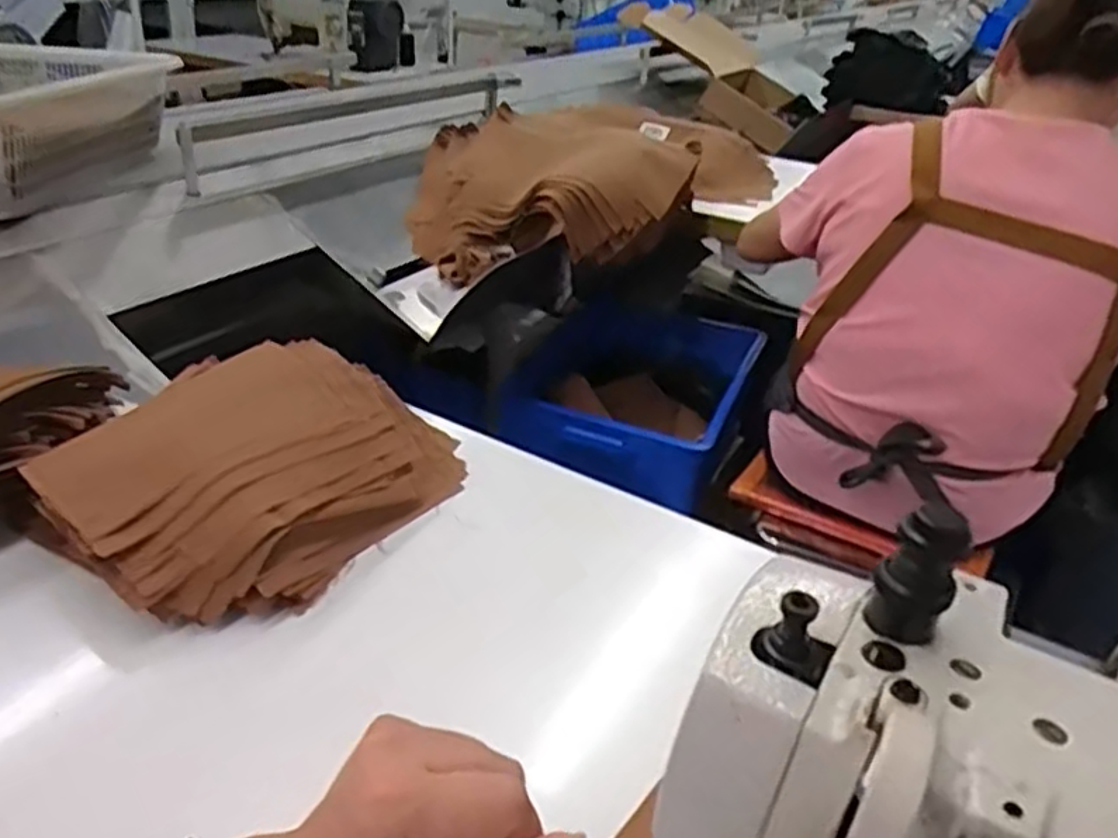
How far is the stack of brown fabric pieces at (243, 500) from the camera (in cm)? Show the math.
Edges: (78, 564), (390, 387)
Real size ≈ 26.6 cm
Size in pixels = √((390 - 78)² + (564 - 387)²) = 359 px
Focal length ≈ 840 px
Distance from the camera = focal length · real size / size in pixels = 840 · 26.6 / 359 = 62.2 cm
